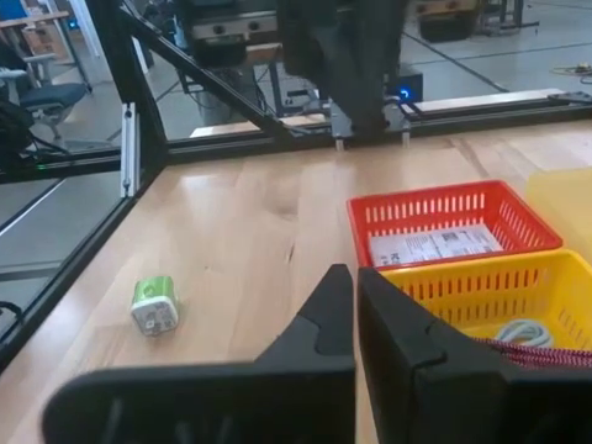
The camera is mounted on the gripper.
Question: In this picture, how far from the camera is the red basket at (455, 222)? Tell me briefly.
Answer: 38.7 cm or so.

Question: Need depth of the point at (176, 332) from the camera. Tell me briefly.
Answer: Depth: 34.9 cm.

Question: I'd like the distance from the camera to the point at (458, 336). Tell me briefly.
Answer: Maybe 6.7 cm.

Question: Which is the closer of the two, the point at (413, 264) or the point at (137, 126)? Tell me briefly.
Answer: It's the point at (413, 264).

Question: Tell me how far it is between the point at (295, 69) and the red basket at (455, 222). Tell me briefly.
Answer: Around 23.1 cm, point to point.

